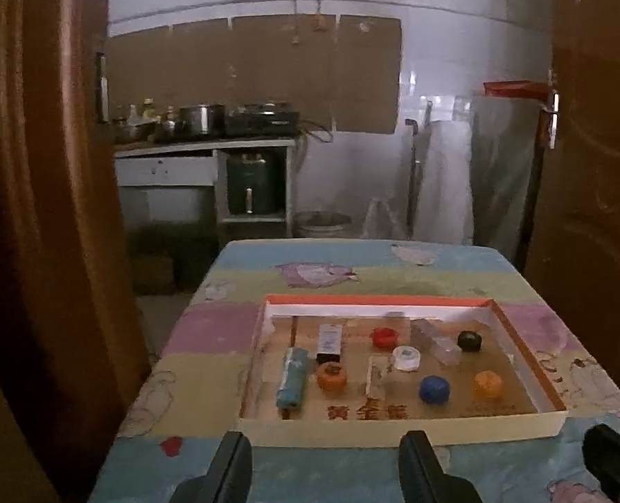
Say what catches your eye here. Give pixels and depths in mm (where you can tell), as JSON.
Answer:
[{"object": "clear block", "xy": [437, 344]}, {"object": "teal tube", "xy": [291, 387], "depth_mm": 386}, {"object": "shallow cardboard tray", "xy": [530, 427], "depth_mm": 319}]

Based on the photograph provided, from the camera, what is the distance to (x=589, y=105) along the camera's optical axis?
0.87 m

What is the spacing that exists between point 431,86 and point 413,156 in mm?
416

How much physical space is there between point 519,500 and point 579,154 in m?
0.97

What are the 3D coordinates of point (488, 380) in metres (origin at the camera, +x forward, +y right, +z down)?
(0.390, 0.182, 0.126)

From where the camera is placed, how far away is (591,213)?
873 mm

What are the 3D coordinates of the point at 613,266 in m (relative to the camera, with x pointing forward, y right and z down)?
(0.766, 0.663, 0.001)

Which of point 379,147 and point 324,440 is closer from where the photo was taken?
point 324,440

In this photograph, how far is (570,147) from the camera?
982 millimetres

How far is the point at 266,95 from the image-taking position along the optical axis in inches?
85.80

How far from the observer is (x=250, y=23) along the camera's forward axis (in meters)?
2.05

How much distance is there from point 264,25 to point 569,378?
2.21m

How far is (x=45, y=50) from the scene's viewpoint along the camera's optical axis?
24.7 cm

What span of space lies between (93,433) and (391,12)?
7.592 ft

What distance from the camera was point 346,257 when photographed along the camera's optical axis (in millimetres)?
743

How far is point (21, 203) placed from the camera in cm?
24.9

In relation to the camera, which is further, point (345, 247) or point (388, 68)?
point (388, 68)

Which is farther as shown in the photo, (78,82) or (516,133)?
(516,133)
